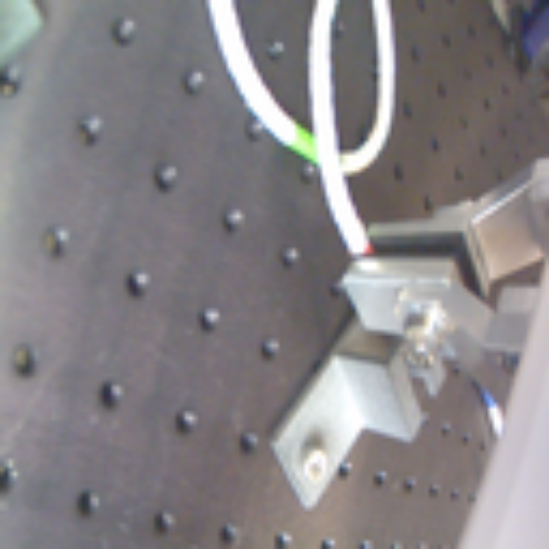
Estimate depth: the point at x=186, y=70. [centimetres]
~13.0 cm.
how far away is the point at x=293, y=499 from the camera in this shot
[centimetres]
~15.6 cm.
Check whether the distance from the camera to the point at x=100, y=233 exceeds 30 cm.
No.
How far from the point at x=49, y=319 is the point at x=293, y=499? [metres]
~0.098 m.
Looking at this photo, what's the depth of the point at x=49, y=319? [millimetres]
~107 mm.
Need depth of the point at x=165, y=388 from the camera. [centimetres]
~12.7 cm.
